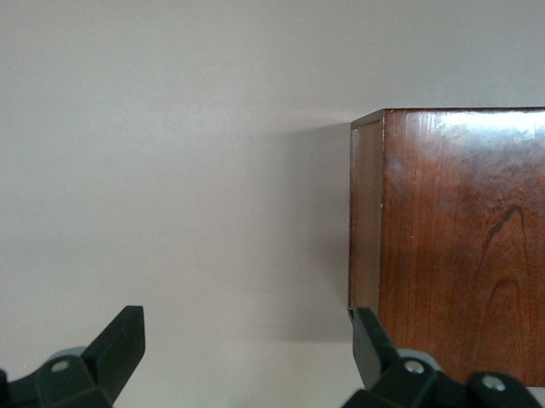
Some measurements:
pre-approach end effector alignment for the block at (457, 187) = 9 inches right and 2 inches up.
